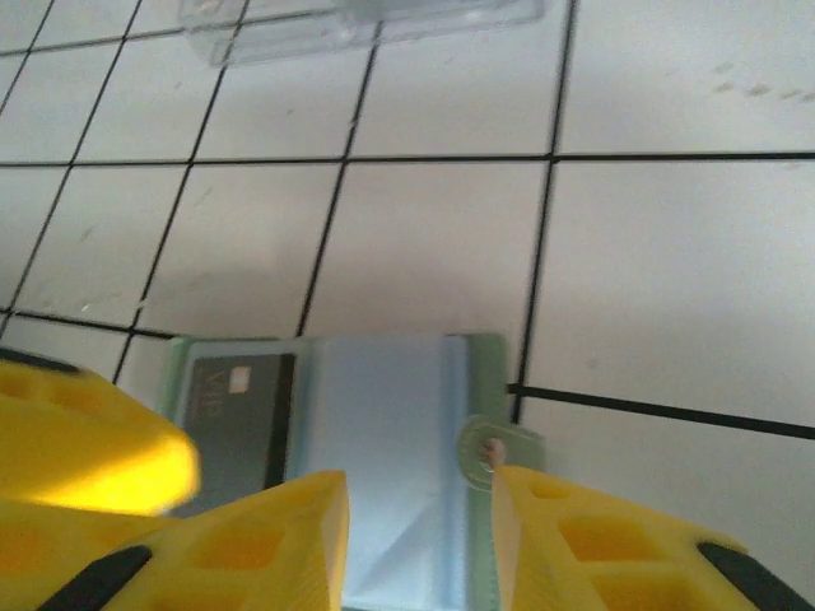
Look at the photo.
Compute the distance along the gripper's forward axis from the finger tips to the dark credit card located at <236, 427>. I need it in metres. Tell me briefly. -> 0.098 m or so.
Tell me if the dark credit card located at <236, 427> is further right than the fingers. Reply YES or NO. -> NO
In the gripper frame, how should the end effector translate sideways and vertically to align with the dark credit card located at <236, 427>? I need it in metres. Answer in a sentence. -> You'd move 0.074 m to the left and 0.065 m down.
